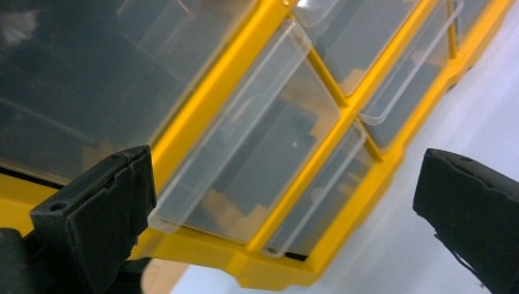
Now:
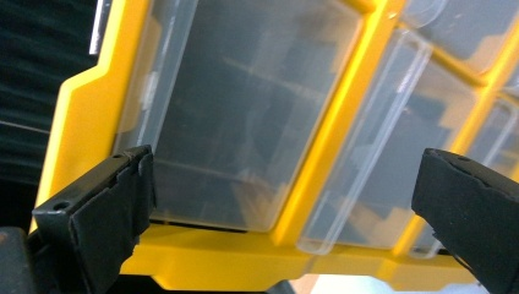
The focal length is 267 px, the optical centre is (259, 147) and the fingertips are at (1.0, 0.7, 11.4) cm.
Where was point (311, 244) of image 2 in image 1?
[161, 222]
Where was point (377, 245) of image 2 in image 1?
[234, 238]
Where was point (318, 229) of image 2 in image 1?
[169, 208]
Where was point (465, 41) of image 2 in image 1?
[342, 66]
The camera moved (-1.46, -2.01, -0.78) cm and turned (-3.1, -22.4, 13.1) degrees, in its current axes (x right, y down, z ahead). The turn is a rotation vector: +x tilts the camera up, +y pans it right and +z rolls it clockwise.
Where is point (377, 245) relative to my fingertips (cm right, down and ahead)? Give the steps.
Same point in image 1: (234, 238)
Lens distortion: small
With the camera's turn undone = (234, 238) rotated by (3.1, 22.4, -13.1) degrees = (361, 218)
Shift in y = 218 − 245 = -27 px
Pixels from centre = 218 − 147 = 71 px
Depth = (focal length × move down − pixels from centre × move ahead) ÷ shift = (267 × (-2.01) − 71 × (-0.78)) ÷ (-27) = (-536.67 − (-55.38)) ÷ (-27) = -481.29 ÷ (-27) = 17.8 cm
Right of the camera ≈ 8.0 cm
Down from the camera ≈ 6.7 cm
Offset = (right, down, depth) − fingertips = (8.0, 6.7, 17.8) − (1.0, 0.7, 11.4) = (7.0, 6.0, 6.4) cm
Between the fingers? no
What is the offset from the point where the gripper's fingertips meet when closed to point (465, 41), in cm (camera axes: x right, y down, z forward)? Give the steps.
Same point in image 1: (342, 66)
Lens distortion: small
With the camera's turn undone = (342, 66) rotated by (3.1, 22.4, -13.1) degrees = (452, -5)
Shift in y = -5 − 41 = -46 px
Pixels from centre = -5 − 147 = -152 px
Depth = (focal length × move down − pixels from centre × move ahead) ÷ shift = (267 × (-2.01) − (-152) × (-0.78)) ÷ (-46) = (-536.67 − 118.56) ÷ (-46) = -655.23 ÷ (-46) = 14.2 cm
Right of the camera ≈ 11.1 cm
Down from the camera ≈ -5.8 cm
Offset = (right, down, depth) − fingertips = (11.1, -5.8, 14.2) − (1.0, 0.7, 11.4) = (10.1, -6.5, 2.8) cm
Between the fingers? no
